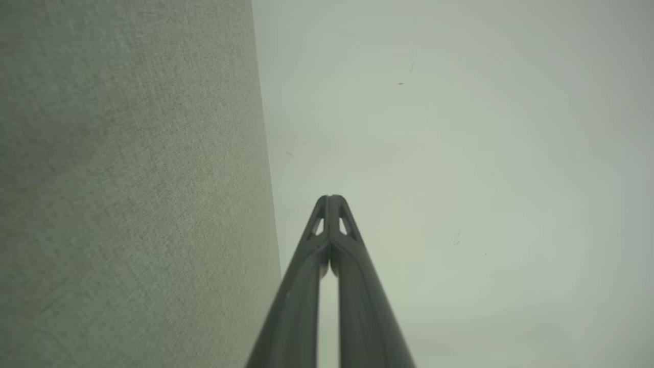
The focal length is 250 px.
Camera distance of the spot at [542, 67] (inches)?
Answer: Maybe 15 inches.
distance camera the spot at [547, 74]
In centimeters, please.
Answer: 39 centimeters or so.
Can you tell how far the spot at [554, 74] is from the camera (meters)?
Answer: Roughly 0.39 meters.
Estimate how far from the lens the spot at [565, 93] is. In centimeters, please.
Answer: 41 centimeters or so.
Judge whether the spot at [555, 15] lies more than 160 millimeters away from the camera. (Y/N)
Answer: Y
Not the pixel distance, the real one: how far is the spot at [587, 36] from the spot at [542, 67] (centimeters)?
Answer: The distance is about 10 centimeters.
